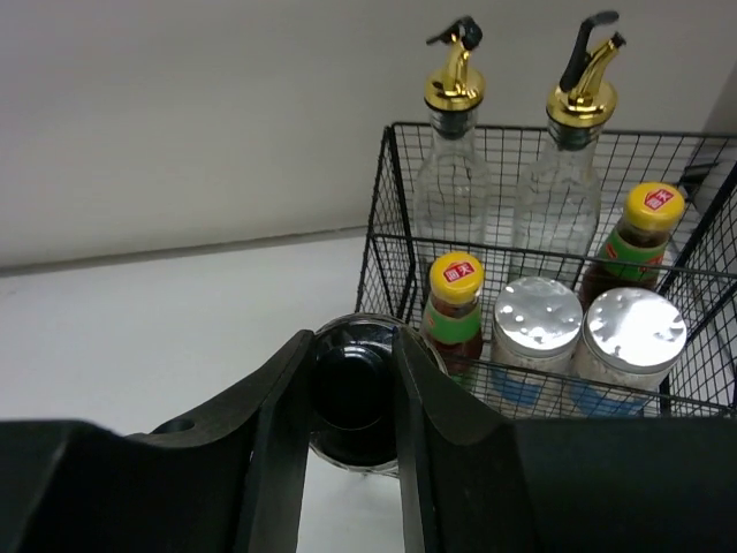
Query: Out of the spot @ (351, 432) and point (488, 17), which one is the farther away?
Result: point (488, 17)
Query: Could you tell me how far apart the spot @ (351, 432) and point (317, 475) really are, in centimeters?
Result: 35
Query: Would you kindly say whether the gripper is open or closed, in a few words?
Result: Closed around an object
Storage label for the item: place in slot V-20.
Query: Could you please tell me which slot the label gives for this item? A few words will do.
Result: Slot V-20
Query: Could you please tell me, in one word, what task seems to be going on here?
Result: Organizing
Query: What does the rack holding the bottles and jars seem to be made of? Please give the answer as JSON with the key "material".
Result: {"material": "metal wire"}
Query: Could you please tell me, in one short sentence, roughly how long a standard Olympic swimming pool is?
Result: A standard Olympic swimming pool is 50 metres long.
